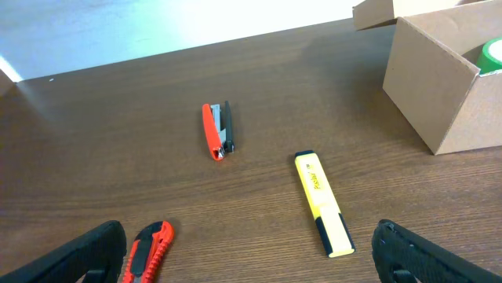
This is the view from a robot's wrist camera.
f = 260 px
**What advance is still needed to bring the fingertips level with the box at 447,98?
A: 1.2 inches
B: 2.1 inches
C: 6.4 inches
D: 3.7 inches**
C

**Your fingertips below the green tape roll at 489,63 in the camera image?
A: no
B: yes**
B

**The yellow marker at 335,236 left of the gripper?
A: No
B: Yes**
A

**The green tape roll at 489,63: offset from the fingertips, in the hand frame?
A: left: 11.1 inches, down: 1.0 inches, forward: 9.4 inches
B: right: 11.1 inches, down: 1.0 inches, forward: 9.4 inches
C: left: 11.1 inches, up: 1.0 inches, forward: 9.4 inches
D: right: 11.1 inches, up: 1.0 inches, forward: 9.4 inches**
D

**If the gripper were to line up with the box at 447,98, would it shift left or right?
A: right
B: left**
A

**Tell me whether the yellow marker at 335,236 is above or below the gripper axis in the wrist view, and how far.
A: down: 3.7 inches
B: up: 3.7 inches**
A

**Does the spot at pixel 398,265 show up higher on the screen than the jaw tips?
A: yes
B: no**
B

